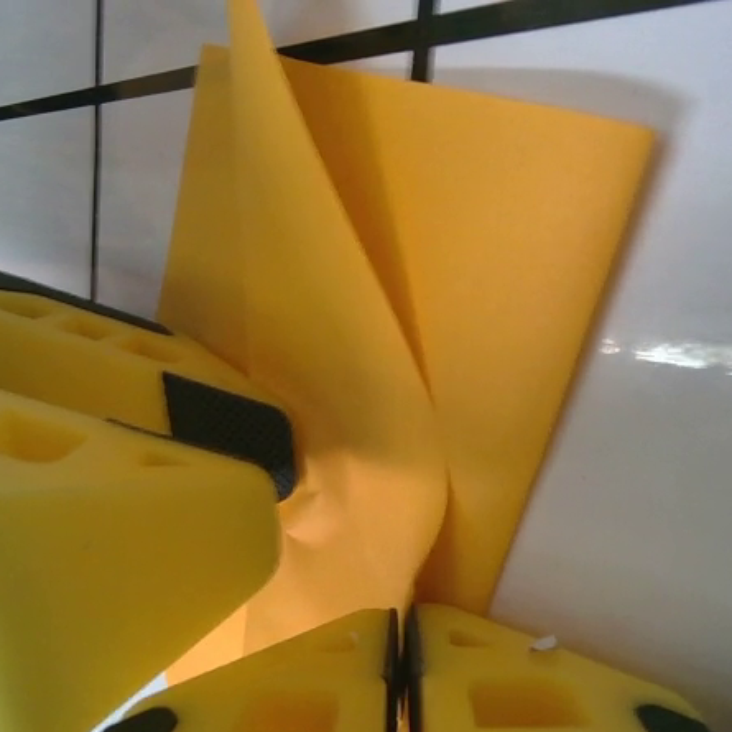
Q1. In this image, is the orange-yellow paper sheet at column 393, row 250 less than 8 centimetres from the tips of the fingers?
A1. yes

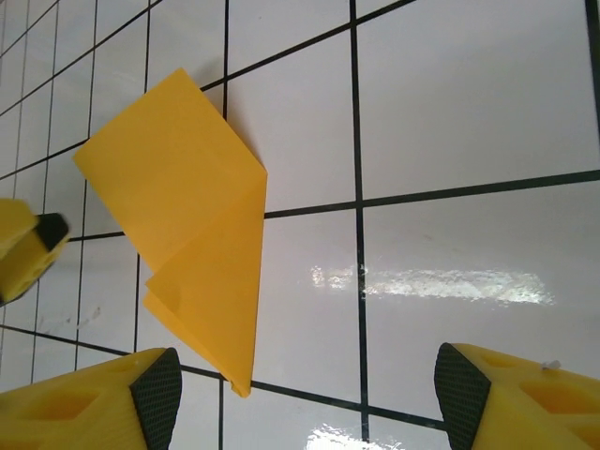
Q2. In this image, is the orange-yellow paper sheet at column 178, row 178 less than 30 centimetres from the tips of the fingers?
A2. yes

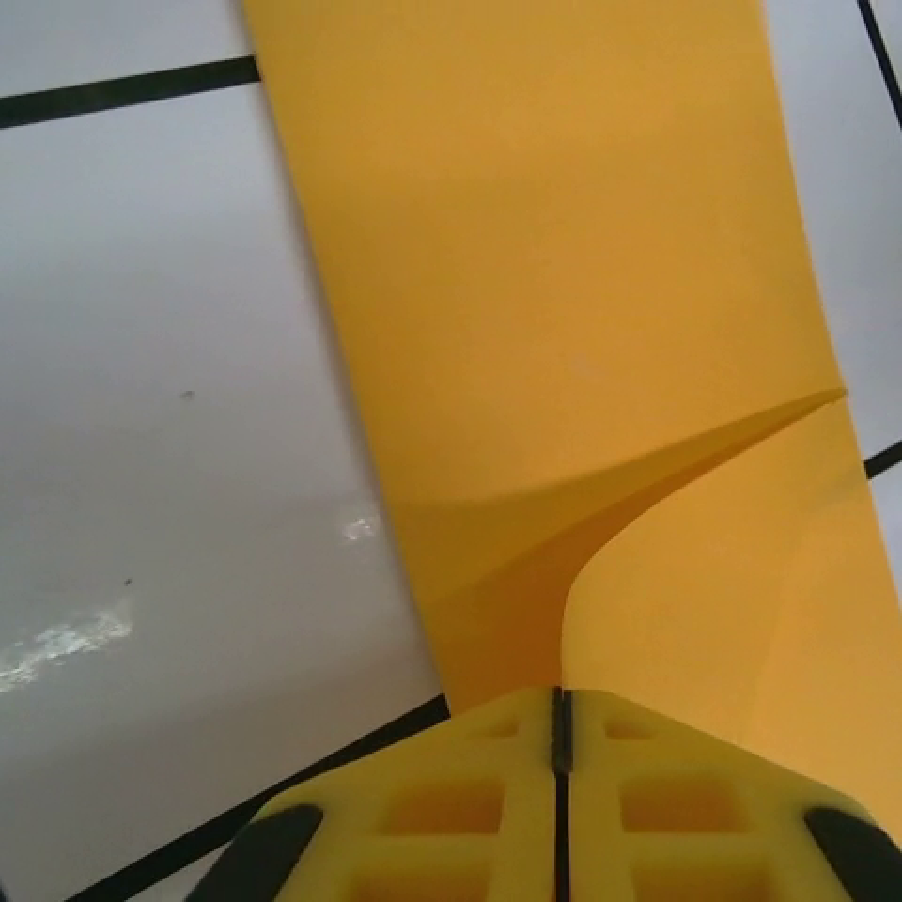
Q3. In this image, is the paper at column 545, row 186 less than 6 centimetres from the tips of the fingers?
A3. no

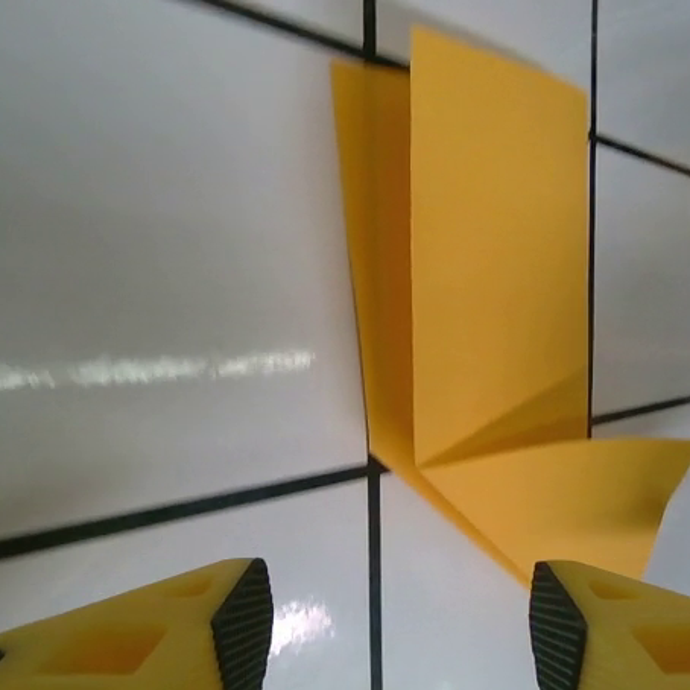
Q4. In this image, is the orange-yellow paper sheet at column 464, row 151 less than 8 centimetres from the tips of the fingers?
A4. no

